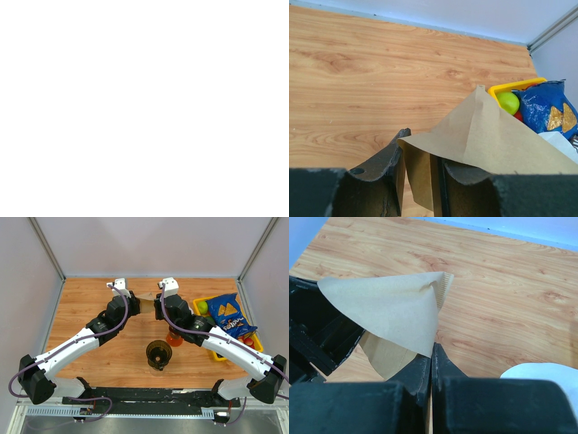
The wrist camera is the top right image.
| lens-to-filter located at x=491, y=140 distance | 114 millimeters |
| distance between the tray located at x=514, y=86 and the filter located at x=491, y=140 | 485 millimeters |
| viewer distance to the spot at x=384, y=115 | 431 millimeters |
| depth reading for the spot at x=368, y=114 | 417 millimeters |
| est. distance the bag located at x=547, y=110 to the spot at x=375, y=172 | 523 millimeters |
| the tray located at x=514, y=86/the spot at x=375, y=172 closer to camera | The spot at x=375, y=172 |
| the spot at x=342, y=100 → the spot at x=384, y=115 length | 95 millimeters |
